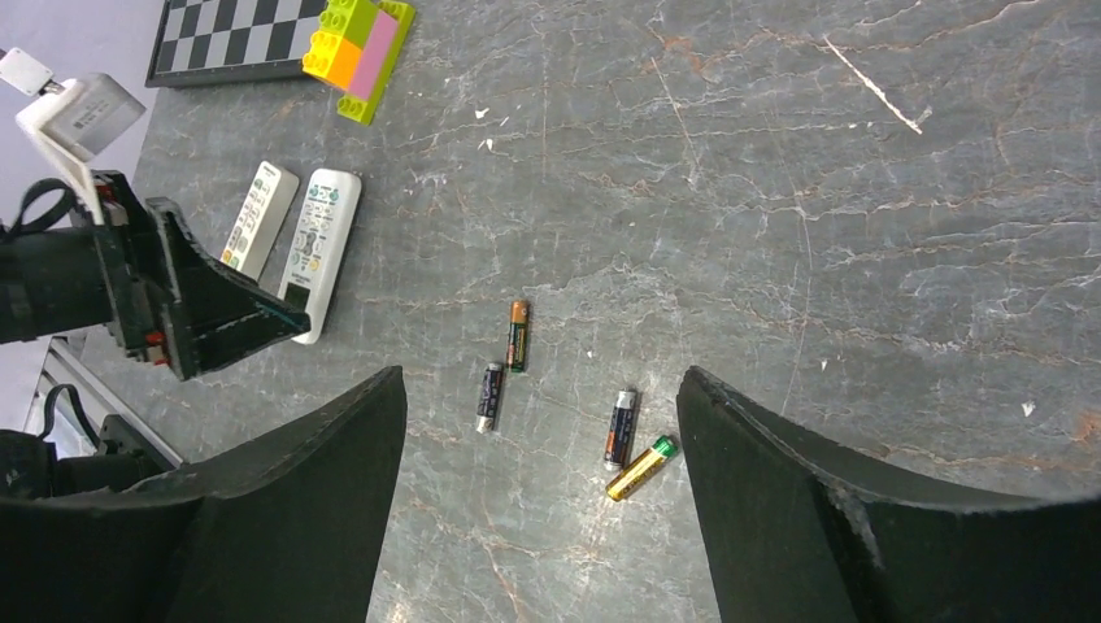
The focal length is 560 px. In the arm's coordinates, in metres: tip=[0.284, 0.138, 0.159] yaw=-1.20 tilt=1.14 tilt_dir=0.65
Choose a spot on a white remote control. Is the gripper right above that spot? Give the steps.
White remote control: pixel (334, 188)
Where the gripper would land: (700, 392)
Error right in the image ~ -0.259 m
Error up in the image ~ 0.152 m
Image right, in the arm's axes = (cos(yaw), sin(yaw)) = (cos(-1.20), sin(-1.20)) = (0.362, -0.932)
Image up, in the arm's axes = (-sin(yaw), cos(yaw)) = (0.932, 0.362)
Move = error right * image right + error up * image up = -0.259 * (0.362, -0.932) + 0.152 * (0.932, 0.362) = (0.048, 0.296) m
Goal = tip + move = (0.284, 0.138) + (0.048, 0.296) = (0.332, 0.434) m
Length of the move = sqrt(0.048**2 + 0.296**2) = 0.300 m
Lined up (within 0.02 m)? 0.300 >= 0.02, so no
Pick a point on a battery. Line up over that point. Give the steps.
Battery: pixel (658, 453)
Where the gripper would land: (700, 392)
Error right in the image ~ -0.020 m
Error up in the image ~ -0.030 m
Image right, in the arm's axes = (cos(yaw), sin(yaw)) = (cos(-1.20), sin(-1.20)) = (0.362, -0.932)
Image up, in the arm's axes = (-sin(yaw), cos(yaw)) = (0.932, 0.362)
Move = error right * image right + error up * image up = -0.020 * (0.362, -0.932) + (-0.030) * (0.932, 0.362) = (-0.035, 0.008) m
Goal = tip + move = (0.284, 0.138) + (-0.035, 0.008) = (0.249, 0.146) m
Length of the move = sqrt((-0.035)**2 + 0.008**2) = 0.036 m
Lined up before the move (within 0.02 m)? 0.036 >= 0.02, so no
